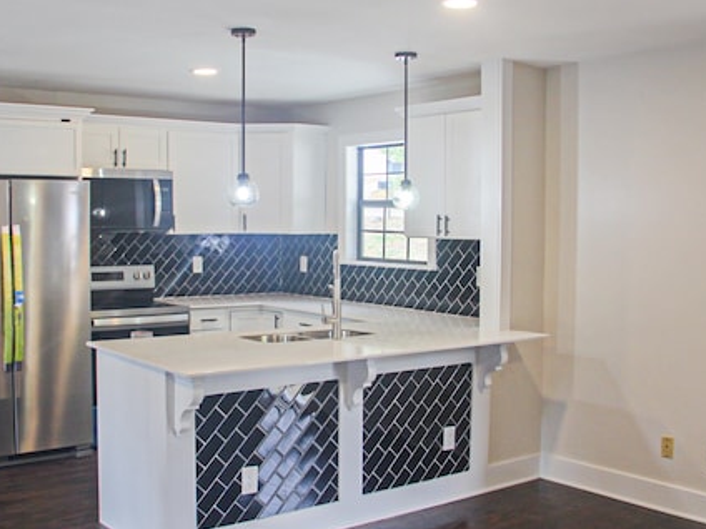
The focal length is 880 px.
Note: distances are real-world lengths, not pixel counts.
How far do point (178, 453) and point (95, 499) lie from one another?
119 centimetres

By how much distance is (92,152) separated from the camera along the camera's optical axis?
582 centimetres

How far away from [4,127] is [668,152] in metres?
3.76

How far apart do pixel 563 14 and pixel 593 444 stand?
2.39 metres

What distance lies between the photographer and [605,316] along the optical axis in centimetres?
484

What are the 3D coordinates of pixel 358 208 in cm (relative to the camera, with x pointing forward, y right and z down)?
(639, 4, -41)

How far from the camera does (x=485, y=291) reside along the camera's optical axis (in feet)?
16.2

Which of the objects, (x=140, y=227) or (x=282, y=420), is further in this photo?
(x=140, y=227)

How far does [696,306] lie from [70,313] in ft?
11.7

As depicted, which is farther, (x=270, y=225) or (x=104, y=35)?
(x=270, y=225)

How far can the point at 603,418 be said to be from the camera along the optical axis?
487 cm

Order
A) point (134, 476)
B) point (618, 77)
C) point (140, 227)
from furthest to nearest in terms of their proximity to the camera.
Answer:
point (140, 227) → point (618, 77) → point (134, 476)

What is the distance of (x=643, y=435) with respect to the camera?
185 inches

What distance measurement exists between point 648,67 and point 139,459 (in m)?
3.20

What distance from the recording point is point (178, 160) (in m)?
6.23

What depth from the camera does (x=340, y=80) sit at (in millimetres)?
5529

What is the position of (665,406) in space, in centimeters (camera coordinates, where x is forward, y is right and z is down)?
(460, 160, 73)

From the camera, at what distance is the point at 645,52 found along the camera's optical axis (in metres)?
4.61

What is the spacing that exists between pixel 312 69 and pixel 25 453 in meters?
2.89

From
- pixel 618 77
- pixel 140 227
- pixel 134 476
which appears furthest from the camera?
pixel 140 227

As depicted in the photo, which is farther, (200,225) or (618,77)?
(200,225)

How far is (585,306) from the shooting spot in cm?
493

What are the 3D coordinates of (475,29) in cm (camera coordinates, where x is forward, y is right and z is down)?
(411, 56, -109)
